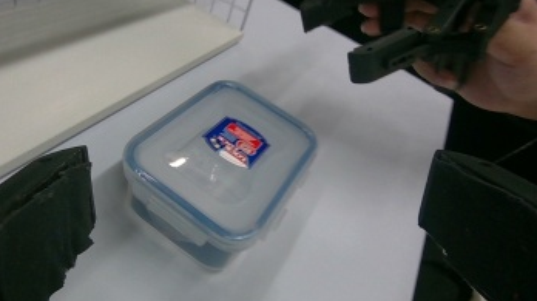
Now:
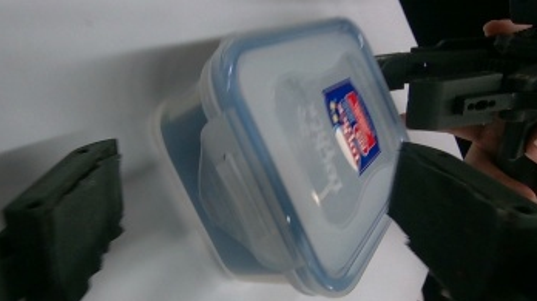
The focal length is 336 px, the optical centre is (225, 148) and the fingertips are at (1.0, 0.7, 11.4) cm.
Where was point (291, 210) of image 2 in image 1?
[193, 209]
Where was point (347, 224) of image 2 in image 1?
[244, 199]
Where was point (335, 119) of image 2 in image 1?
[217, 146]
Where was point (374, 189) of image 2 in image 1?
[266, 171]
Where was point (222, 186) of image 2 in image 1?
[160, 216]
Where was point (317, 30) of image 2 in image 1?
[191, 104]
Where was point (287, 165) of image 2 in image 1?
[183, 187]
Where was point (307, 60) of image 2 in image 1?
[186, 126]
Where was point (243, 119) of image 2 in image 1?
[146, 178]
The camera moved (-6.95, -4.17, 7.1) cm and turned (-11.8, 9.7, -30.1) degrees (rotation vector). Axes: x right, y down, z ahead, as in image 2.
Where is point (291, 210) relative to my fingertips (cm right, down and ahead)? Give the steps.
Match in image 1: (193, 209)
Lens distortion: small
Corrected for the turn = (193, 209) rotated by (11.8, -9.7, 30.1) degrees = (128, 103)
Parallax in x = 128 - 291 = -163 px
Pixels from centre = 128 - 225 = -97 px
Depth = (focal length · move right - pixels from centre · move ahead) / parallax = (336 · (-6.95) - (-97) · 7.1) / (-163) = (-2335.2 - (-688.7)) / (-163) = -1646.5 / (-163) = 10.1 cm
Right of the camera = (x - centre x) · depth / focal length = (291 - 225) · 10.1 / 336 = 2.0 cm
Down from the camera = (y - centre y) · depth / focal length = (210 - 148) · 10.1 / 336 = 1.9 cm
Offset = (right, down, depth) - fingertips = (2.0, 1.9, 10.1) - (1.0, 0.7, 11.4) = (1.0, 1.2, -1.3) cm
If I closed now, would that point be between the fingertips? yes
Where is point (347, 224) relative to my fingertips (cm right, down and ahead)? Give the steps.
Match in image 1: (244, 199)
Lens distortion: small
Corrected for the turn = (244, 199) rotated by (11.8, -9.7, 30.1) degrees = (179, 120)
Parallax in x = 179 - 347 = -168 px
Pixels from centre = 179 - 225 = -46 px
Depth = (focal length · move right - pixels from centre · move ahead) / parallax = (336 · (-6.95) - (-46) · 7.1) / (-168) = (-2335.2 - (-326.6)) / (-168) = -2008.6 / (-168) = 12.0 cm
Right of the camera = (x - centre x) · depth / focal length = (347 - 225) · 12.0 / 336 = 4.4 cm
Down from the camera = (y - centre y) · depth / focal length = (224 - 148) · 12.0 / 336 = 2.7 cm
Offset = (right, down, depth) - fingertips = (4.4, 2.7, 12.0) - (1.0, 0.7, 11.4) = (3.4, 2.0, 0.6) cm
If I closed now, would that point be between the fingertips? no
